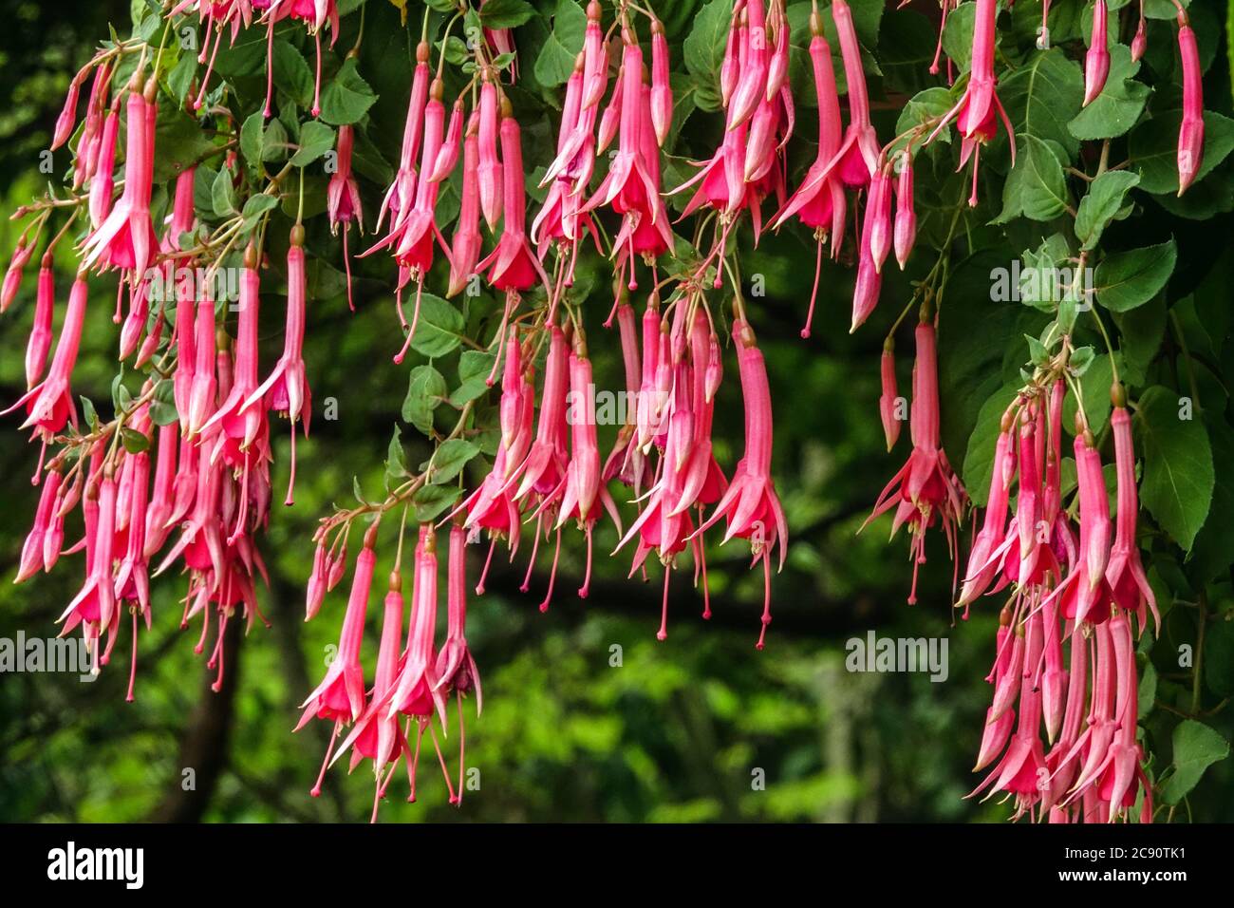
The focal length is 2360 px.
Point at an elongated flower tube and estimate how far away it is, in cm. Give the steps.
Position in the image: (754, 471)
Edge pixels: (739, 315), (759, 646)
Apparent span = √((759 − 739)² + (646 − 315)²) = 332 px
Actual span ≈ 9.5 cm
Distance from the camera = focal length × actual span ÷ apparent span = 2360 × 9.5 ÷ 332 = 67.5 cm
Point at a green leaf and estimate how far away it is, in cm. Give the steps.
Position in the image: (1173, 466)
Edge pixels: (1158, 386), (1189, 549)
Apparent span = √((1189 − 1158)² + (549 − 386)²) = 166 px
Actual span ≈ 4.7 cm
Distance from the camera = focal length × actual span ÷ apparent span = 2360 × 4.7 ÷ 166 = 66.8 cm
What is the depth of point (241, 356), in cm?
69.6
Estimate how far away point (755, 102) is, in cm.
62.4
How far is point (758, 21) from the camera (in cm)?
63.2
